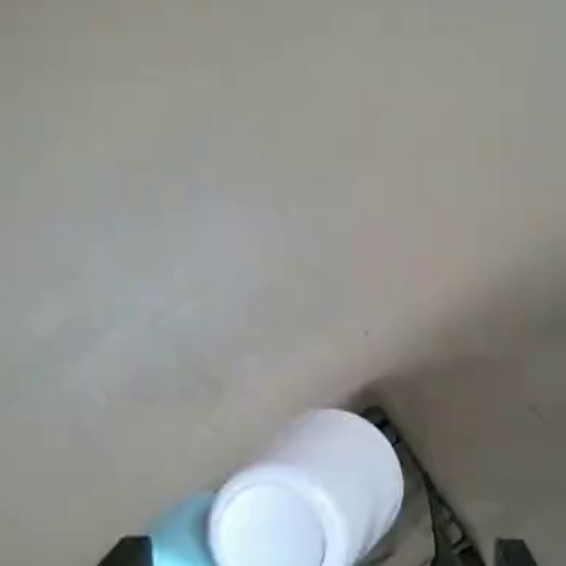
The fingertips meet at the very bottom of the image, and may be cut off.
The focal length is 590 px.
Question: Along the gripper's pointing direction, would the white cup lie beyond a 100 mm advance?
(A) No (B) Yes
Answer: A

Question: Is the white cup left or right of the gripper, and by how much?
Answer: left by 16 mm

